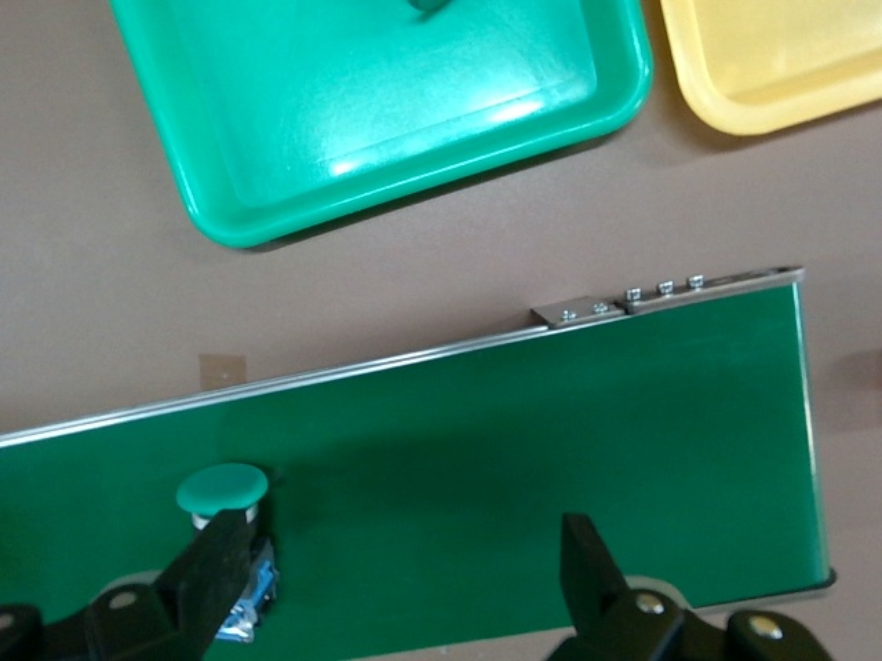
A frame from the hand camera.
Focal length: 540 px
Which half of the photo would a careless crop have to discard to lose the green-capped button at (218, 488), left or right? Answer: left
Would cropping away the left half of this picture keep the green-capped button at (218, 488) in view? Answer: no
